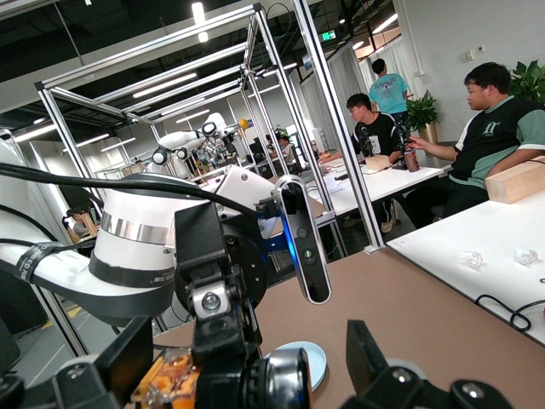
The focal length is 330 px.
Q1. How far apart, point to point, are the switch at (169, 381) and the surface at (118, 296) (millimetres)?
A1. 197 millimetres.

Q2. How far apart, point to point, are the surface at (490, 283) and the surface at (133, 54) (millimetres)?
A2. 1732 millimetres.

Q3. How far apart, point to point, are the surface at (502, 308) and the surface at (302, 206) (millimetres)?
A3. 742 millimetres.

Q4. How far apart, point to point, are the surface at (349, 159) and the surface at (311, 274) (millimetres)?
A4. 974 millimetres.

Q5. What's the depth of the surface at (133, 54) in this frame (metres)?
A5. 1.597 metres.

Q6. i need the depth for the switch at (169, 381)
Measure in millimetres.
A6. 139 millimetres.

